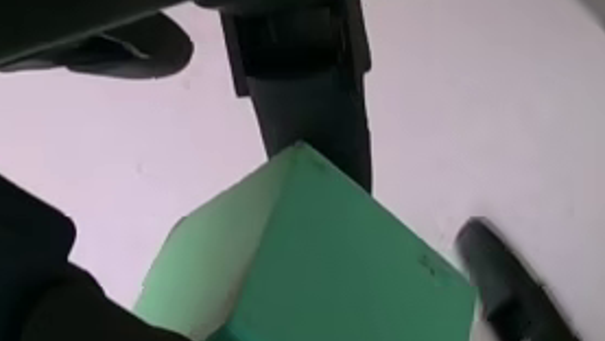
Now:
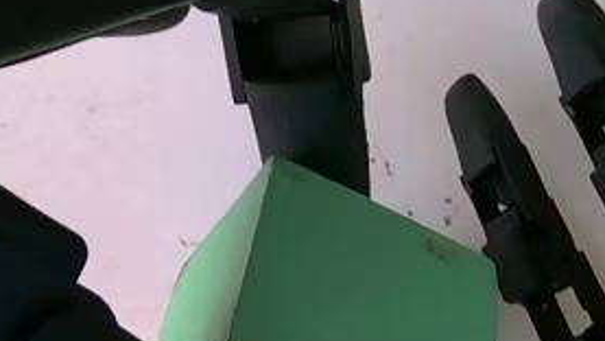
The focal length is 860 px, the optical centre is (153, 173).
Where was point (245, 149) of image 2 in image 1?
out of view
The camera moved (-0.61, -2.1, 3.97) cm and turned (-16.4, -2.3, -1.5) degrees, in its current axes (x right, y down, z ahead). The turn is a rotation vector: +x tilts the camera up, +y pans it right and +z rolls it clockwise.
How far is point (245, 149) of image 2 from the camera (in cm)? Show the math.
Same point in image 1: out of view, so can't triangulate
Depth by eye ≈ 30.4 cm
